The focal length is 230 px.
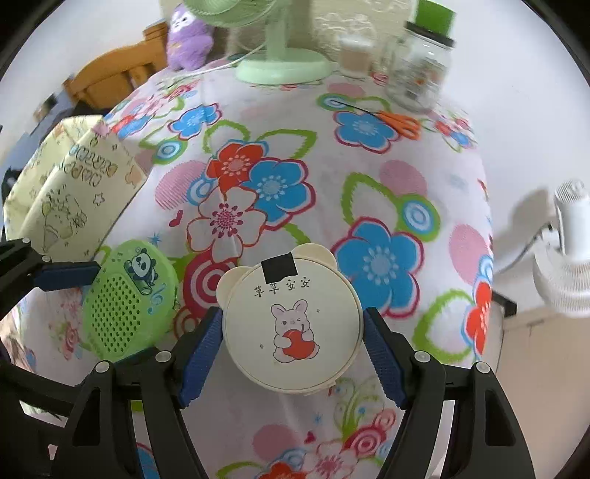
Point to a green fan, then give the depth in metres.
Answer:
(284, 66), 0.278 metres

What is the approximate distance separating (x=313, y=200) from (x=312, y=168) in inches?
1.54

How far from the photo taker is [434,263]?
0.166 metres

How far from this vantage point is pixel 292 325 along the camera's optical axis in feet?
0.360

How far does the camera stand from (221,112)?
25.2 centimetres

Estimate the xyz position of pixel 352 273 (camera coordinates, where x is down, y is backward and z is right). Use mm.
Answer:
(16, -164, 44)

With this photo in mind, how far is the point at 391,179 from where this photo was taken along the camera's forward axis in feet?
0.657

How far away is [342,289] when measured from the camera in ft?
0.382

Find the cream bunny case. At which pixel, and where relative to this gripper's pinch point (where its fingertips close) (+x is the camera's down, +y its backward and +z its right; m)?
(291, 322), offset (-0.001, 0.019, -0.002)

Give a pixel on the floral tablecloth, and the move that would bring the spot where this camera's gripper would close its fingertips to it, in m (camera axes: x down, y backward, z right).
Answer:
[372,206], offset (-0.077, -0.058, 0.069)

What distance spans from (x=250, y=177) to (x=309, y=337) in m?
0.154

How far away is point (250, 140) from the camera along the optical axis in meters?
0.224

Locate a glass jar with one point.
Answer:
(420, 74)

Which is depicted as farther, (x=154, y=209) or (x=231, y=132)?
(x=231, y=132)

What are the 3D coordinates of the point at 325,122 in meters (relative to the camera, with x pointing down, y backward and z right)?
(-0.154, -0.236, 0.038)

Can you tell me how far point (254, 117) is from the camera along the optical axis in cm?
24.2

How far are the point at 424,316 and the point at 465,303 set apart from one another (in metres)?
0.048

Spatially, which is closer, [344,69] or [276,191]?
[276,191]

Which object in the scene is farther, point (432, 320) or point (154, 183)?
point (154, 183)

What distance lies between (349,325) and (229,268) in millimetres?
99

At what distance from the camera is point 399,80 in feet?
0.740
